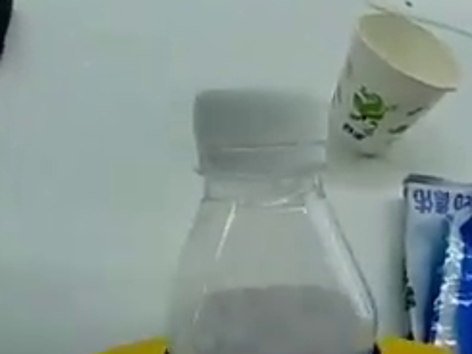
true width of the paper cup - 61mm
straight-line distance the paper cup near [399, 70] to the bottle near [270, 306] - 172mm
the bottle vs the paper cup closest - the bottle
